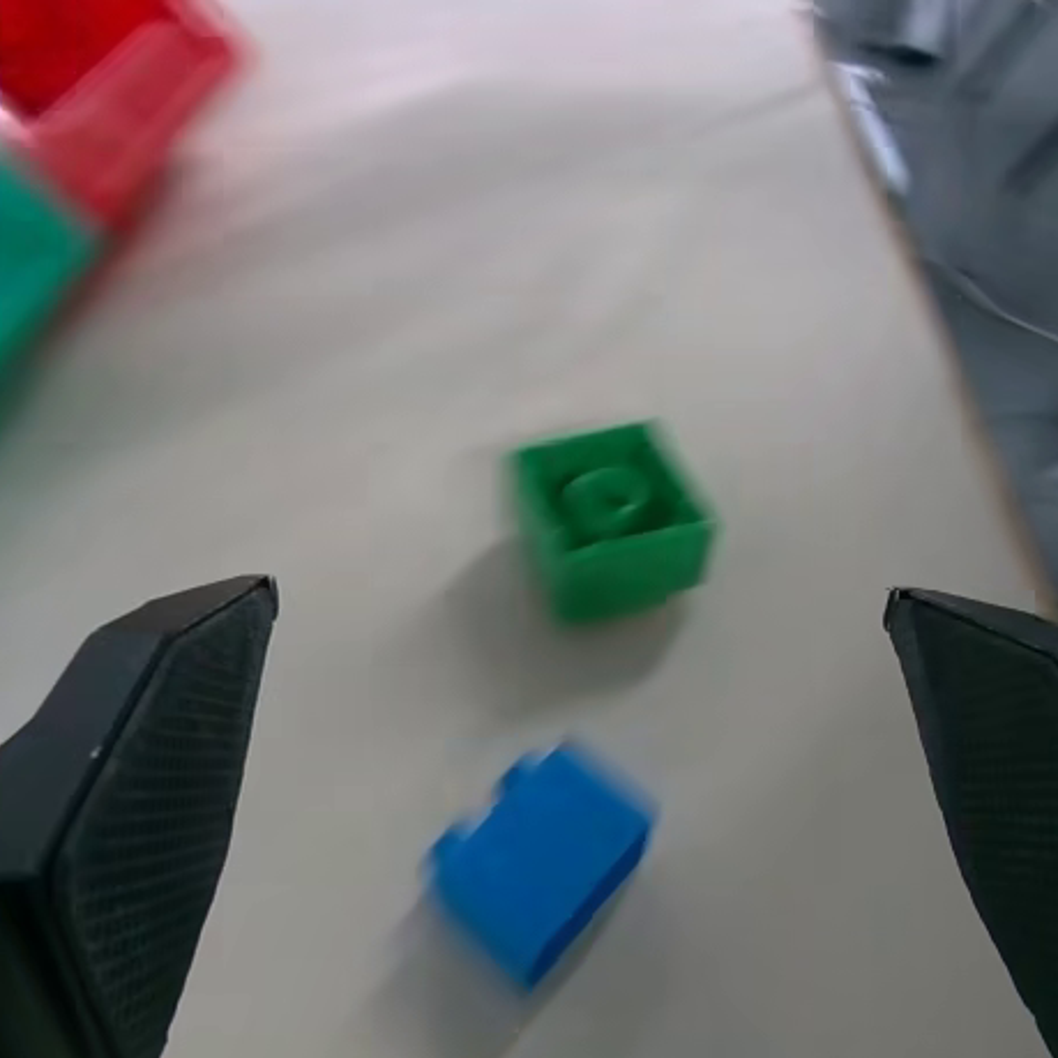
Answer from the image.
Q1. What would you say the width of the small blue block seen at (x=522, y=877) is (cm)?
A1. 2.2 cm

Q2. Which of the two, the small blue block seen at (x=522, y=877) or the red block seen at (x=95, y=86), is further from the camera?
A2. the red block

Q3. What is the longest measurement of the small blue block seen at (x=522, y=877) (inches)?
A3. 1.3 in

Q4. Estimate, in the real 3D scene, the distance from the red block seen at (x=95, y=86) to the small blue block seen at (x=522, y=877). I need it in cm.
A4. 25.3 cm

